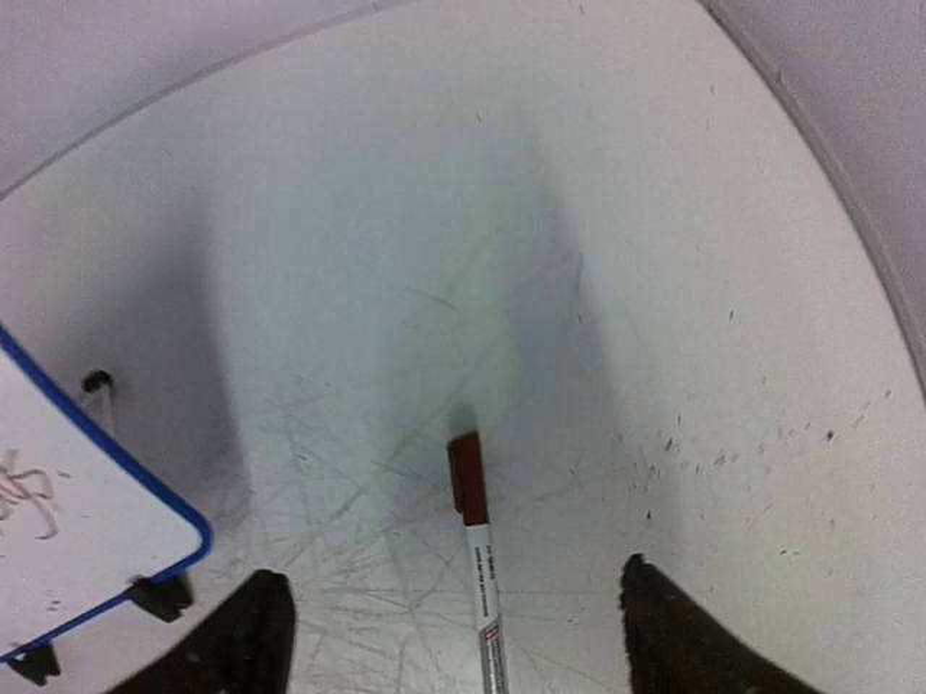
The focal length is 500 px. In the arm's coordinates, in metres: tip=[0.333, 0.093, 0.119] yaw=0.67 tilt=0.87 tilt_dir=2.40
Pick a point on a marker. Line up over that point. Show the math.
Marker: pixel (475, 557)
Where the gripper would land: (510, 570)
Offset right in the image ≈ -0.016 m
Offset up in the image ≈ 0.006 m
Image right, in the arm's axes = (cos(yaw), sin(yaw)) = (cos(0.67), sin(0.67)) = (0.784, 0.621)
Image up, in the arm's axes = (-sin(yaw), cos(yaw)) = (-0.621, 0.784)
Move = offset right × image right + offset up × image up = -0.016 × (0.784, 0.621) + 0.006 × (-0.621, 0.784) = (-0.016, -0.005) m
New position = tip + move = (0.333, 0.093) + (-0.016, -0.005) = (0.317, 0.088) m
Length of the move = √((-0.016)² + (-0.005)²) = 0.017 m
Lined up before the move (within 0.02 m)? 0.017 < 0.02, so yes
